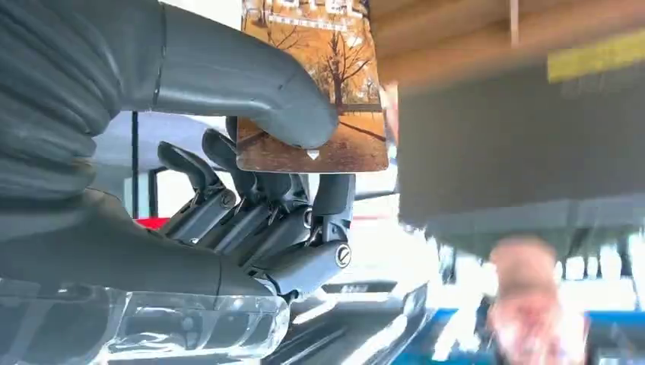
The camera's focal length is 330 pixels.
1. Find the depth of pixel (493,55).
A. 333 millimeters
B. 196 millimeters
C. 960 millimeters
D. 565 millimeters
B
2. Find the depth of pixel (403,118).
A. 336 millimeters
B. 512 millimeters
A
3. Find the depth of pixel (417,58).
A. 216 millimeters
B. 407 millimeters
A
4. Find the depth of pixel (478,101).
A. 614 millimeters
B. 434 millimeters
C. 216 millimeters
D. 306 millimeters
D
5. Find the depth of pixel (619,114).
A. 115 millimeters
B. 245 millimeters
B
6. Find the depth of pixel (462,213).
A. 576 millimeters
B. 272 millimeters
B
